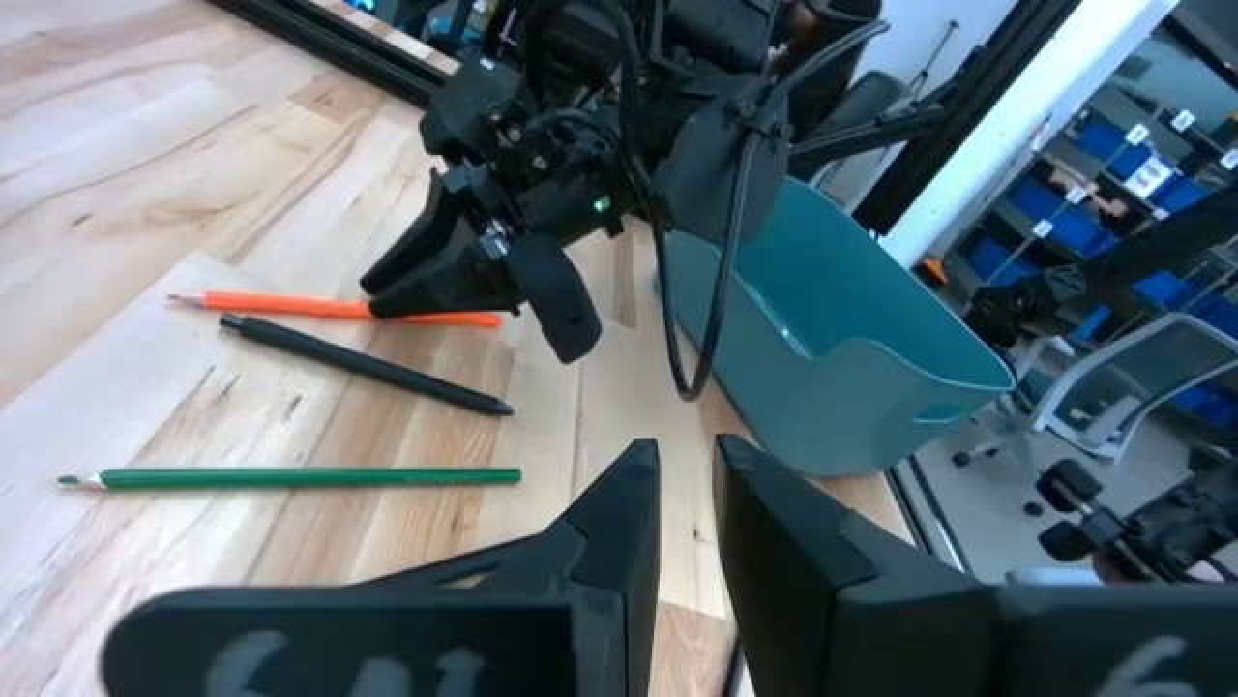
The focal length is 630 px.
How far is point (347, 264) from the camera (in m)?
0.375
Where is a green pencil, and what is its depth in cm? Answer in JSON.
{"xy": [252, 477], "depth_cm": 24.5}
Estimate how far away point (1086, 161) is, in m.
4.509
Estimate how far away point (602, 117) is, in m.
0.306
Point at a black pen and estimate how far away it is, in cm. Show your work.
Pixel: (256, 330)
Endpoints: (221, 319), (512, 410)
Size in pixels = √((512 − 221)² + (410 − 319)²) = 305 px
True size ≈ 14.7 cm
Depth = focal length × true size / size in pixels = 630 × 14.7 / 305 = 30.4 cm
